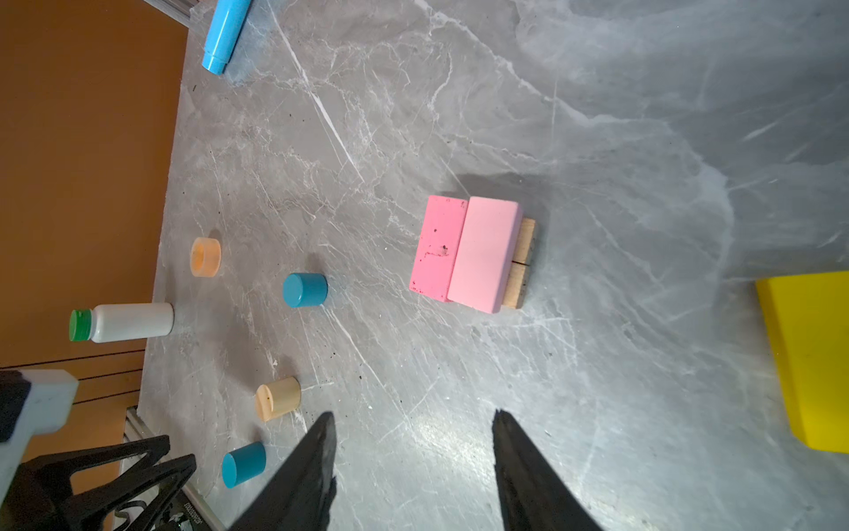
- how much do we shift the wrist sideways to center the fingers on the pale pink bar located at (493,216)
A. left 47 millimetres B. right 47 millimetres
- B
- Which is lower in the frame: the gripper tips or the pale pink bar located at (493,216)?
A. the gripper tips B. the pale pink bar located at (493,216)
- A
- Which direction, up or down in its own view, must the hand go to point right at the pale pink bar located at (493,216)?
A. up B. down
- A
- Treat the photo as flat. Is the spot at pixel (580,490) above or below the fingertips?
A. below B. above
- A
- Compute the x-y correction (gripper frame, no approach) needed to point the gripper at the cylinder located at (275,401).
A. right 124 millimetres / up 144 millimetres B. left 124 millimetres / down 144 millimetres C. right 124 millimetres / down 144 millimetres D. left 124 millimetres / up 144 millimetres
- B
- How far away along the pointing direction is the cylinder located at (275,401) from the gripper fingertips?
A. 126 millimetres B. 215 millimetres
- A
